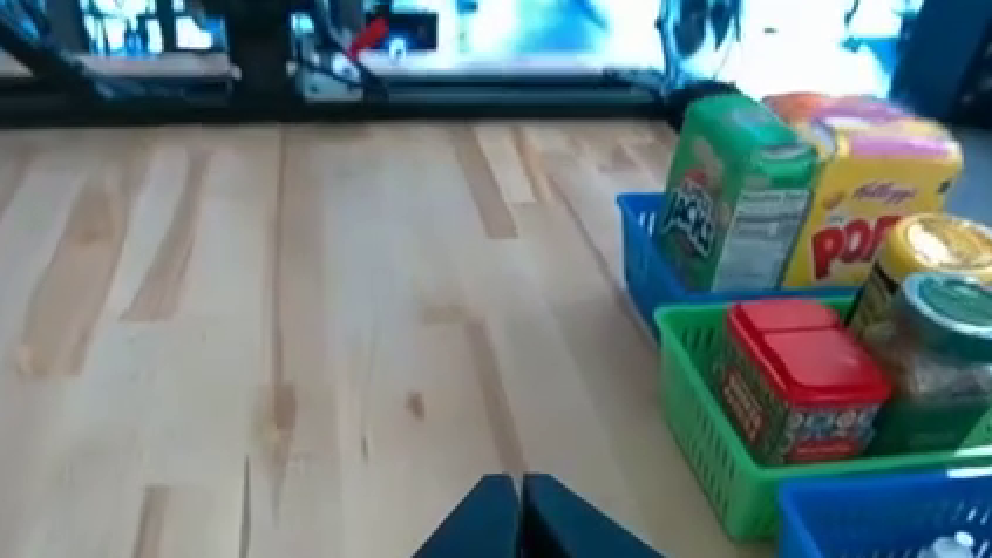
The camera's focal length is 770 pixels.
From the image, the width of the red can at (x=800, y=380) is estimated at 2.8 in.
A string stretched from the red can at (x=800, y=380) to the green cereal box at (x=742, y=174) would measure 4.6 in.
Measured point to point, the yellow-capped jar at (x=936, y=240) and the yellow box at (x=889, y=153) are 2.4 in apart.
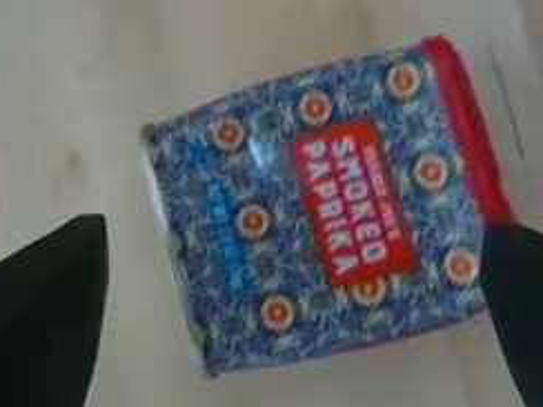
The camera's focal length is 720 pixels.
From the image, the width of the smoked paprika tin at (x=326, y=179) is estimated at 3.1 in.
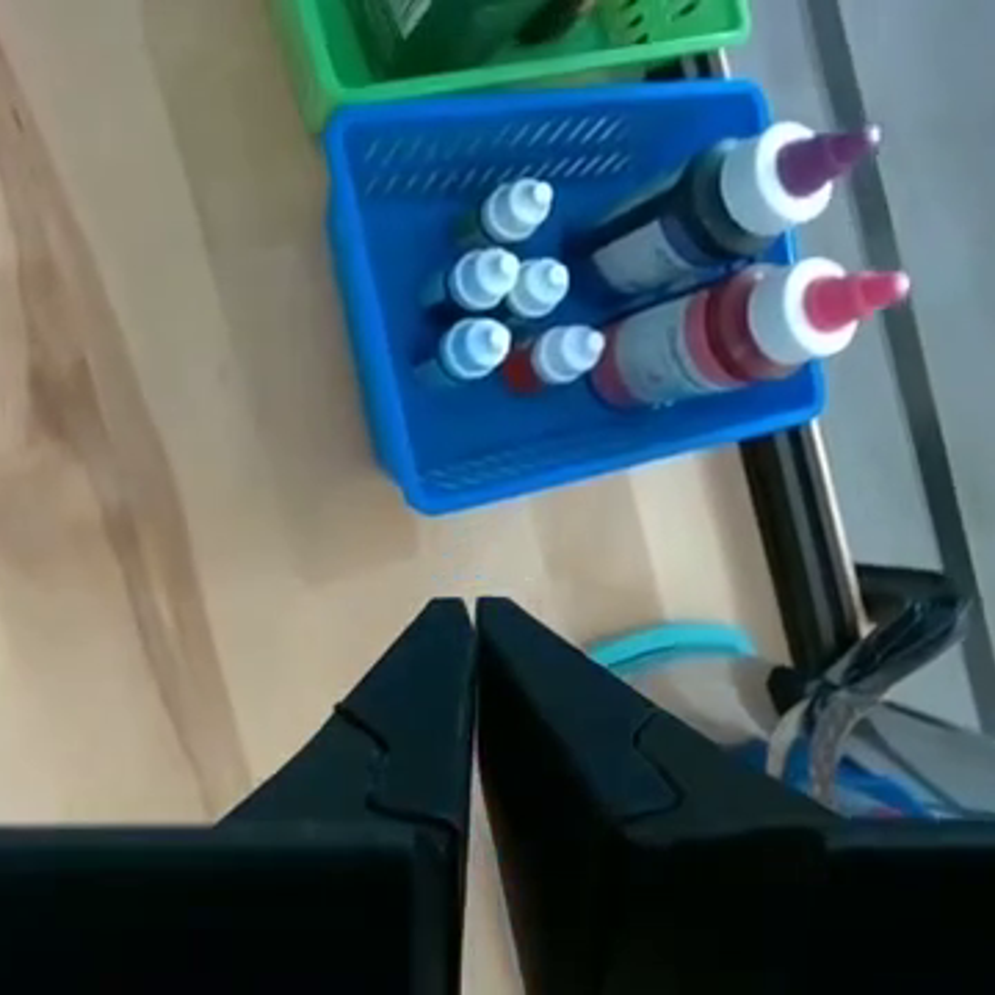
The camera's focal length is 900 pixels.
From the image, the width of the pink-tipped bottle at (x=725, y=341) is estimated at 1.2 in.
